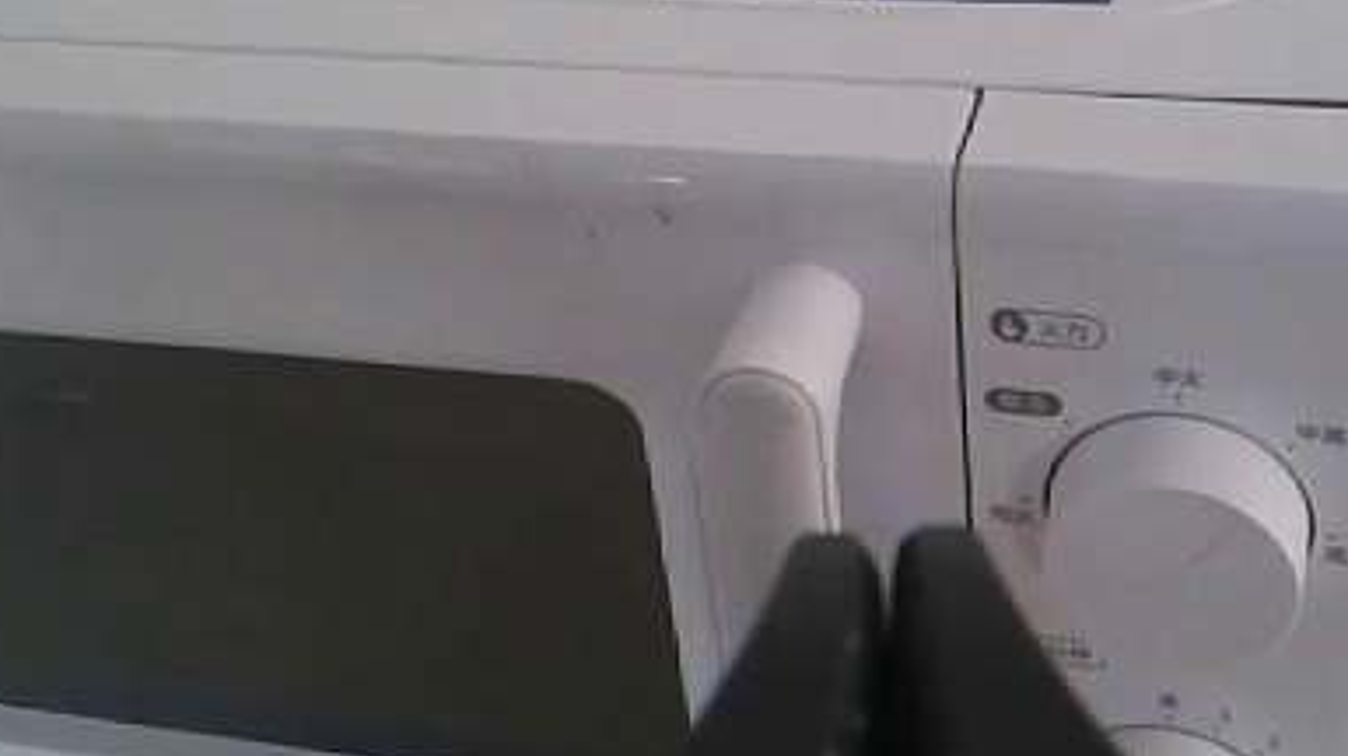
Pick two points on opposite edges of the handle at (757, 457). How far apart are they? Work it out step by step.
True size ≈ 2.3 cm
Opposite edges: (698, 451), (833, 465)
Size in pixels = √((833 - 698)² + (465 - 451)²) = 136 px
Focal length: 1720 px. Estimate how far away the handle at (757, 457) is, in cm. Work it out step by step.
Distance from the camera = focal length · true size / size in pixels = 1720 · 2.3 / 136 = 29.1 cm
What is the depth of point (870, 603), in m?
0.10
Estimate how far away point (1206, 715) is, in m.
0.33
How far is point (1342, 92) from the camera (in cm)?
29.1
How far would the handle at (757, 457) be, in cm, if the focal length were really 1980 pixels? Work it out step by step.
Distance from the camera = focal length · true size / size in pixels = 1980 · 2.3 / 136 = 33.5 cm
